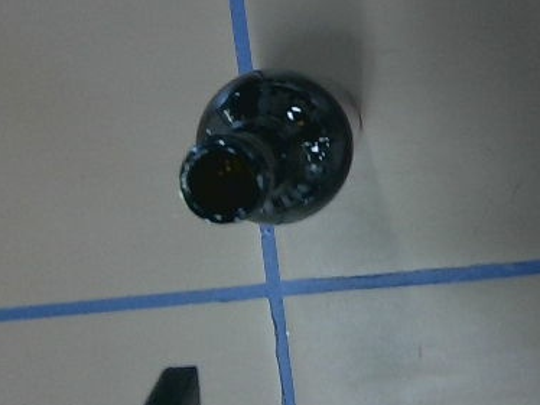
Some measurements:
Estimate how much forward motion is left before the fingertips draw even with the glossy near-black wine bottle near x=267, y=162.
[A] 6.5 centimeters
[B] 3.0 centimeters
A
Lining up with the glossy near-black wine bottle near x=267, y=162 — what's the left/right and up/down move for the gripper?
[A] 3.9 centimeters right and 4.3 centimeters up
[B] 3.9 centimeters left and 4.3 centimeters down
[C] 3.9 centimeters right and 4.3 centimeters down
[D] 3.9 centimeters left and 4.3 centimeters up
D
